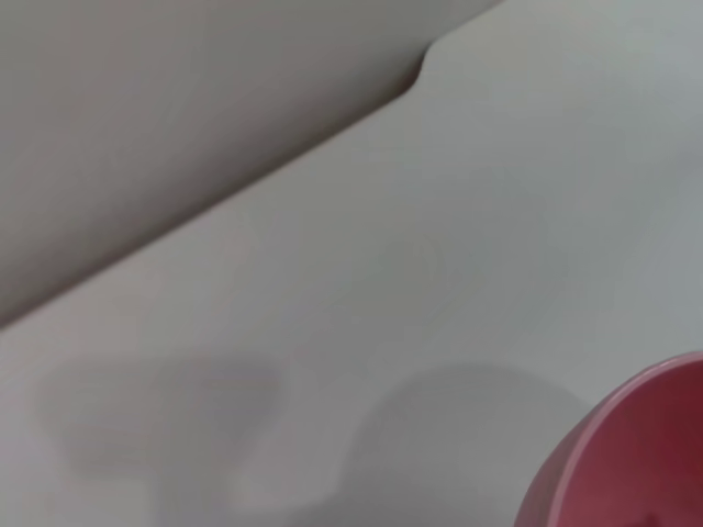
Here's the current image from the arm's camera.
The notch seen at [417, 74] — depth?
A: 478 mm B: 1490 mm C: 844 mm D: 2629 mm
A
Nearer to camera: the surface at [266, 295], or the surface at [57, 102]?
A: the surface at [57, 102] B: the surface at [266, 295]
A
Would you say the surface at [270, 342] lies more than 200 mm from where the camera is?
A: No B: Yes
B
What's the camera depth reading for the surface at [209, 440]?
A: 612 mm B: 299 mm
B
